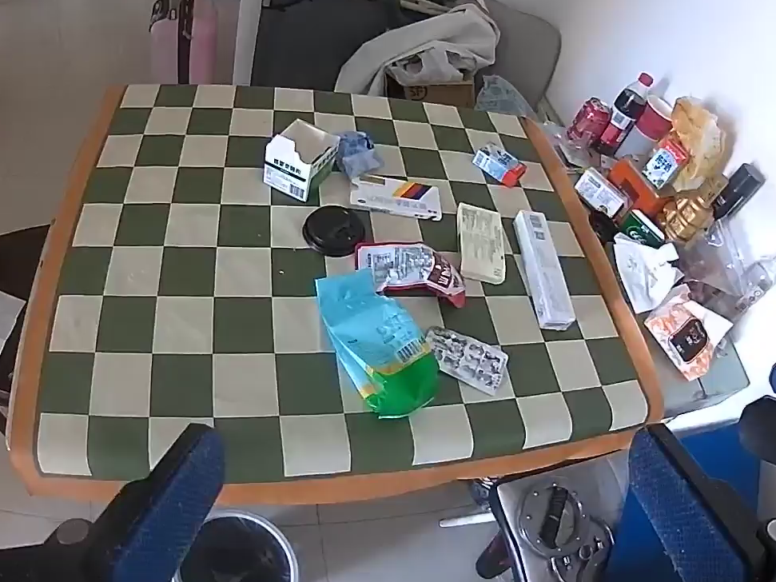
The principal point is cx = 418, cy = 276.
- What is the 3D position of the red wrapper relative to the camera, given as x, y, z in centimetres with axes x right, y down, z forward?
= (-0.4, -1.8, 68.0)
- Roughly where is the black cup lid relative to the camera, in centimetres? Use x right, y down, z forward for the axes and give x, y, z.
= (-13.4, -8.5, 69.2)
